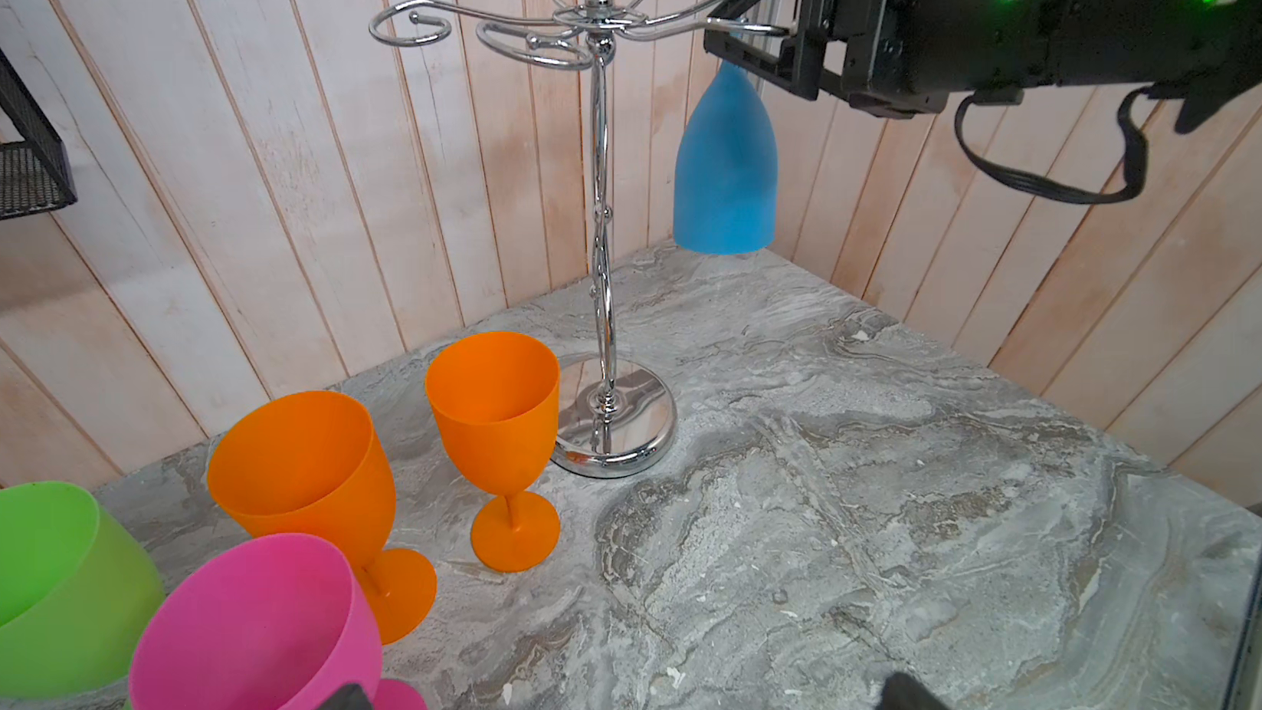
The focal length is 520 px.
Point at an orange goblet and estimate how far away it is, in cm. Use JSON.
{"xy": [493, 380], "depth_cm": 36.7}
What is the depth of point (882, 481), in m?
0.496
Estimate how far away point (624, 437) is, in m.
0.498
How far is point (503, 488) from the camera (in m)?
0.356
